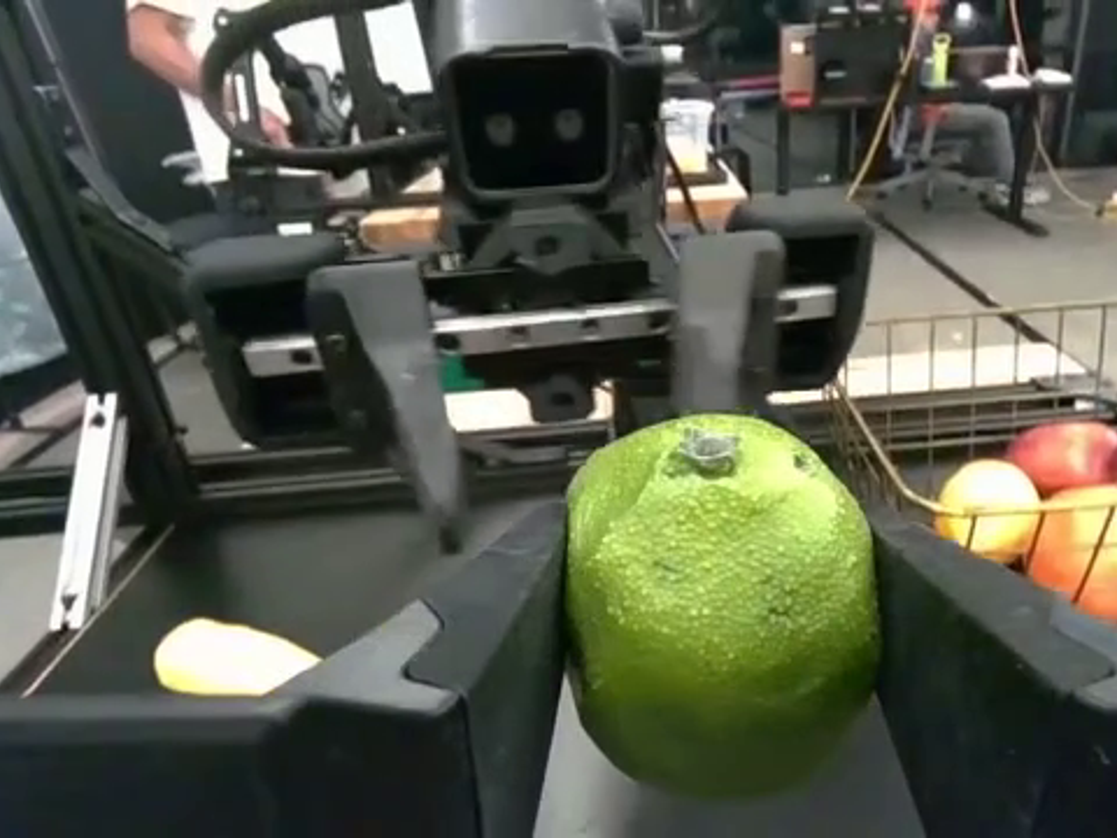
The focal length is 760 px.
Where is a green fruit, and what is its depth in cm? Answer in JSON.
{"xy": [720, 538], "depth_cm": 8.0}
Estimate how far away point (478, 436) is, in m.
0.598
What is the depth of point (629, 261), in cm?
21.6
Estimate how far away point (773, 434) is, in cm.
9.2
